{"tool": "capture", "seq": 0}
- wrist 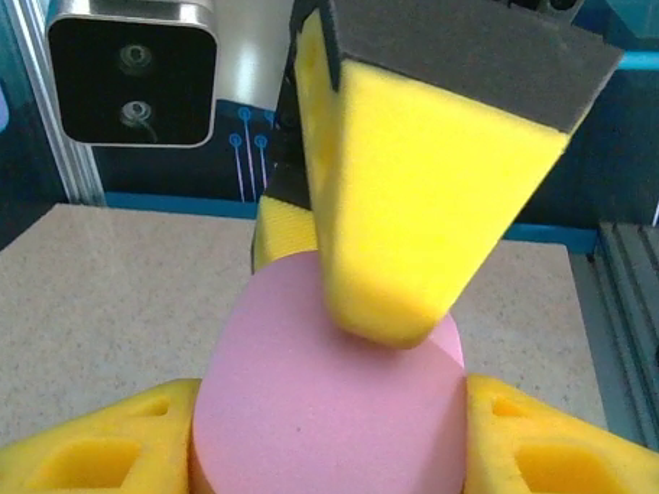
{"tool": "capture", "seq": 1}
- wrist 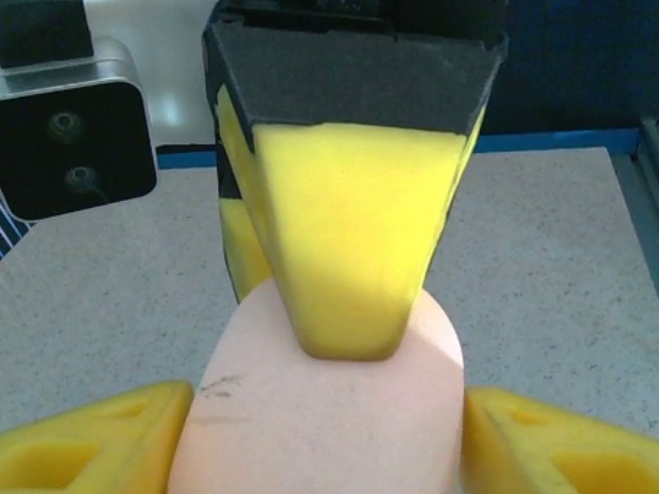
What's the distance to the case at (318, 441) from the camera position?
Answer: 7.2 cm
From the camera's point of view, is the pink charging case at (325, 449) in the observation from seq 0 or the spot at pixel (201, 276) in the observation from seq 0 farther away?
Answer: the spot at pixel (201, 276) in the observation from seq 0
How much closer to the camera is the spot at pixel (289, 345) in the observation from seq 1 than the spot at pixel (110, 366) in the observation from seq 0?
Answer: 46.2 cm
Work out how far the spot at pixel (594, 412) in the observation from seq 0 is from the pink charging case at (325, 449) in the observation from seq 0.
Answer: 47.3 cm
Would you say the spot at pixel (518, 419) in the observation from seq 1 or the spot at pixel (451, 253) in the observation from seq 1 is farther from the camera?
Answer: the spot at pixel (451, 253) in the observation from seq 1
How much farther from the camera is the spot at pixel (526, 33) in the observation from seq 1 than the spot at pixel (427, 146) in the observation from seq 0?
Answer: 53.3 cm
